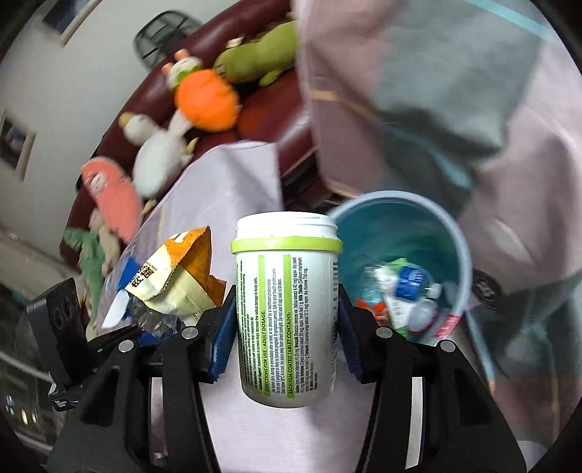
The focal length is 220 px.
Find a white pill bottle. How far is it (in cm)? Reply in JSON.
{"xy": [286, 253], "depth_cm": 8.9}
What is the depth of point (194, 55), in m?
0.690
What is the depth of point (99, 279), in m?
0.887
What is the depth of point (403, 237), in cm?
35.4
